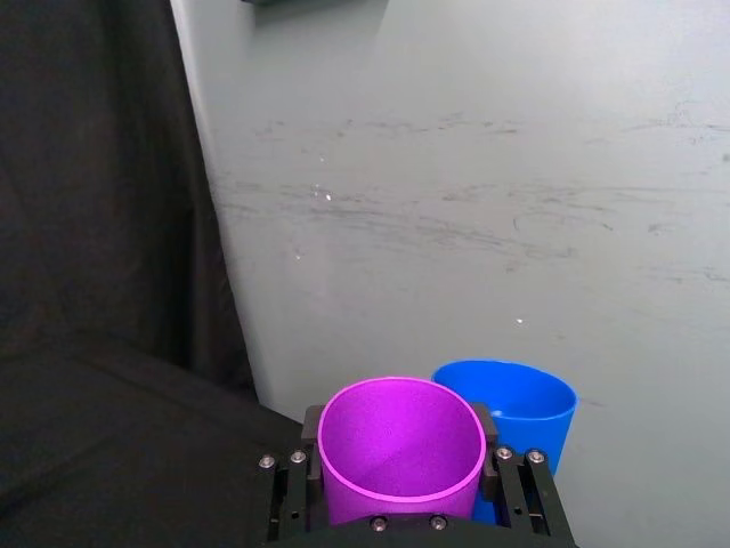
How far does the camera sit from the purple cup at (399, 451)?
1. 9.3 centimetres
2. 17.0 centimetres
2
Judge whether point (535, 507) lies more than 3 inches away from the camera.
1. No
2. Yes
2
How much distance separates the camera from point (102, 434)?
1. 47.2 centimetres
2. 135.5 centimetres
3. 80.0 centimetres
1
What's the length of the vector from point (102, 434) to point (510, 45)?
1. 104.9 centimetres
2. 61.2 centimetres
2
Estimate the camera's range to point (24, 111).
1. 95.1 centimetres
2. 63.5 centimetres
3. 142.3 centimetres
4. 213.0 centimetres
2
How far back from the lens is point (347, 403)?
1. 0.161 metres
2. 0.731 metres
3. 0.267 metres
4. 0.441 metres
1
